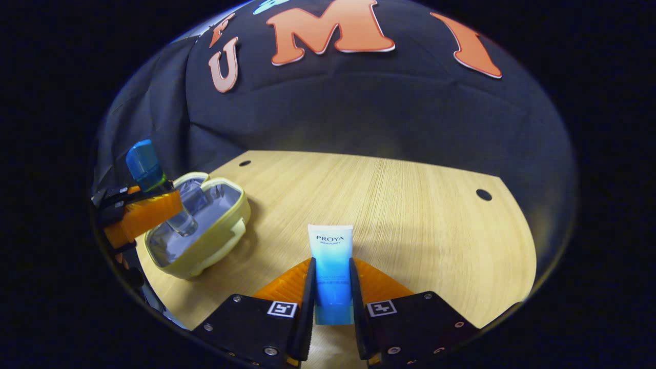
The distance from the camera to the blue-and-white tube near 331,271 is 12.1 cm.
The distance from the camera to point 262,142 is 64.1 cm.
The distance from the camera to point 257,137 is 62.3 cm.
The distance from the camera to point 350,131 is 46.9 cm.
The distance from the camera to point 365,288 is 8.8 cm.
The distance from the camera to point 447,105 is 28.0 cm.
